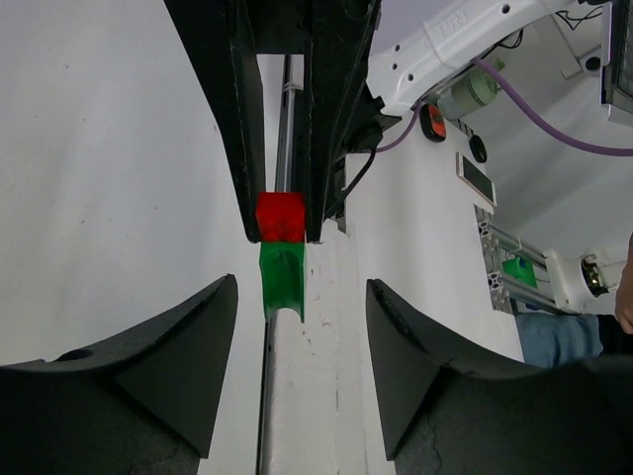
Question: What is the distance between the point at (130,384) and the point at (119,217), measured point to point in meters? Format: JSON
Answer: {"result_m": 0.336}

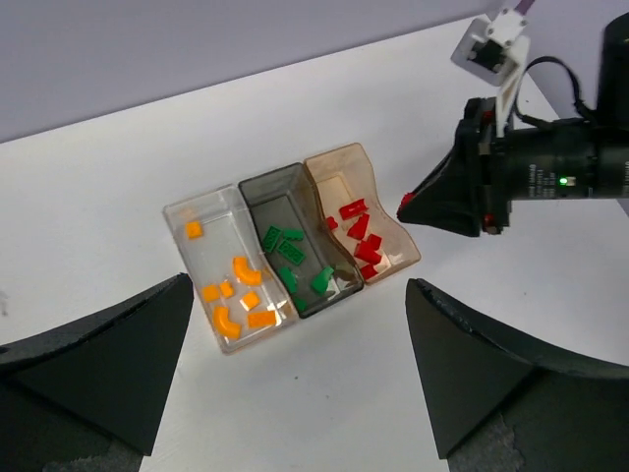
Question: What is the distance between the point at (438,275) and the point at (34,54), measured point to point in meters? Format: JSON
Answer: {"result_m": 0.506}

